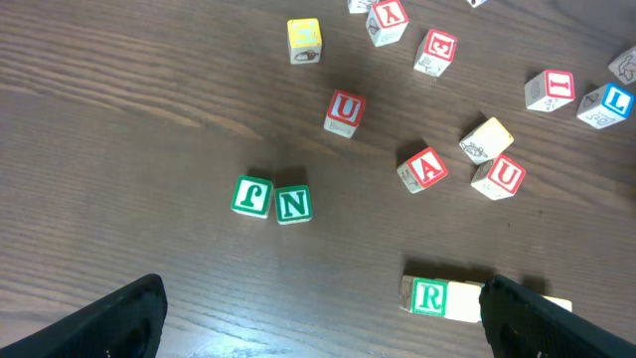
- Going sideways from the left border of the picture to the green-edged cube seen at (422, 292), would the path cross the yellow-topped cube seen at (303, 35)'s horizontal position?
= yes
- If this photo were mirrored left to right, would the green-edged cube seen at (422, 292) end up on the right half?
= no
